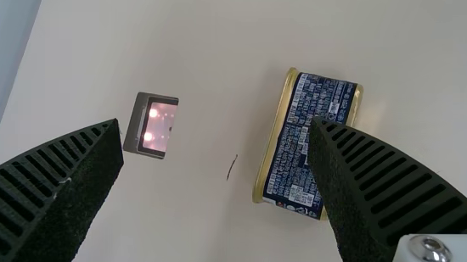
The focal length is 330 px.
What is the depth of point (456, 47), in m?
0.251
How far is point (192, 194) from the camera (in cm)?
30.3
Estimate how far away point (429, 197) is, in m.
0.086
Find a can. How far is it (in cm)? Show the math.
Position in the image: (284, 184)
Opposite edges: (288, 209), (326, 77)
Size in pixels = √((326 - 288)² + (209 - 77)²) = 137 px
True size ≈ 8.7 cm
Depth = focal length × true size / size in pixels = 330 × 8.7 / 137 = 21.0 cm
